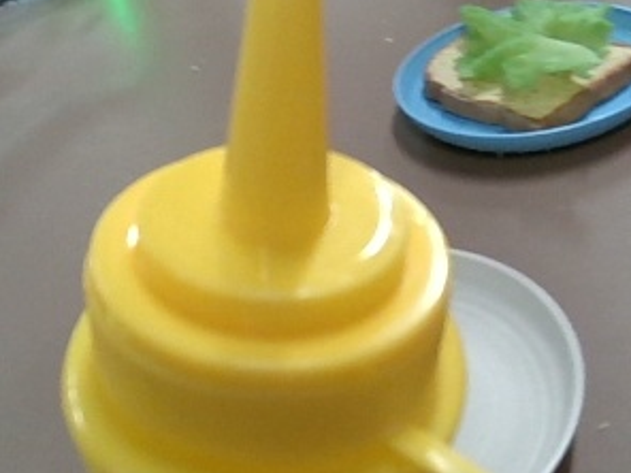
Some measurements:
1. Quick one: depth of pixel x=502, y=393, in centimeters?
39.0 centimeters
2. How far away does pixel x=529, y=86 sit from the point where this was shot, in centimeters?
55.7 centimeters
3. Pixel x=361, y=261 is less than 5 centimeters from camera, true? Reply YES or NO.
NO
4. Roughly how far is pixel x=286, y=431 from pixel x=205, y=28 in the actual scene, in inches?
33.0 inches
